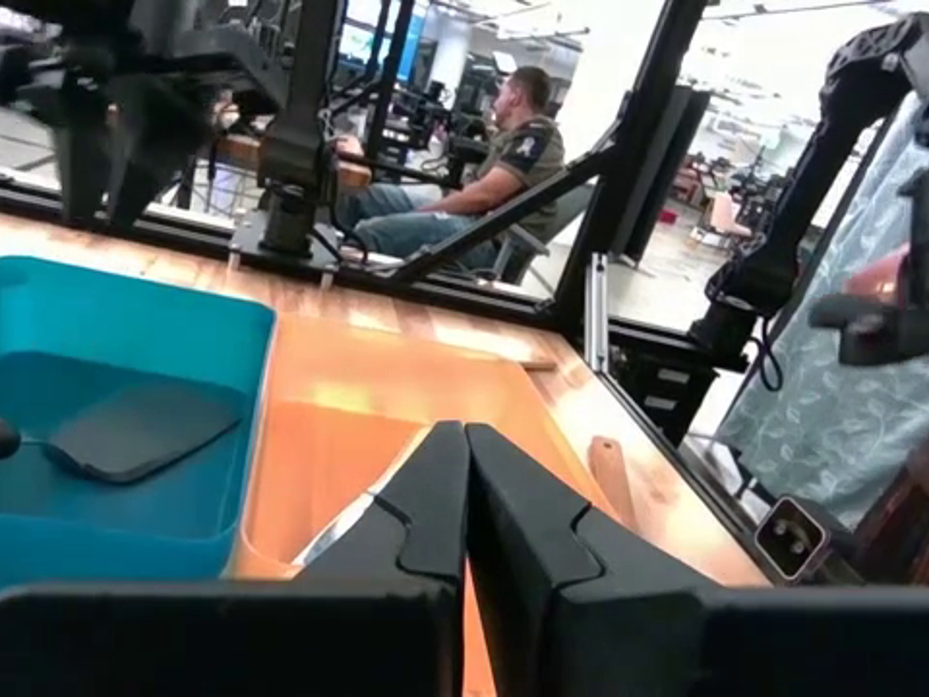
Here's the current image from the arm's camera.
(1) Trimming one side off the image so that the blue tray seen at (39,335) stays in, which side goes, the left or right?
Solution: right
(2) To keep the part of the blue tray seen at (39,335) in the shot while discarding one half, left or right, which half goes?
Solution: right
